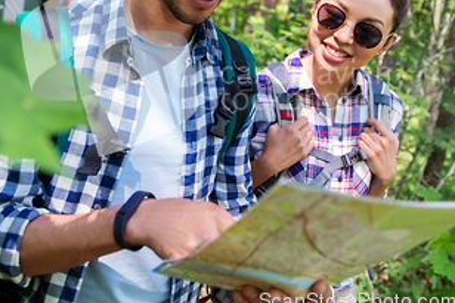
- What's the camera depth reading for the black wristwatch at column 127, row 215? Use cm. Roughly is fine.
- 63 cm
